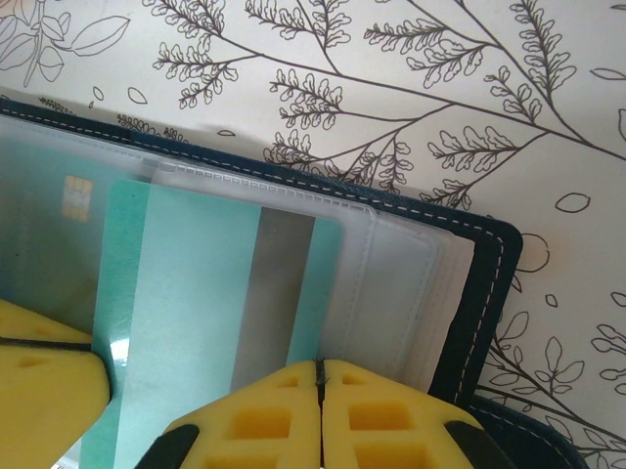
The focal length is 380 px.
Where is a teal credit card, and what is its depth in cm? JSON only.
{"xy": [216, 285], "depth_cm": 9.1}
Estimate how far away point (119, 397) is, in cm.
9.9
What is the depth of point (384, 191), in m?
0.09
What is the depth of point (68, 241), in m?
0.10
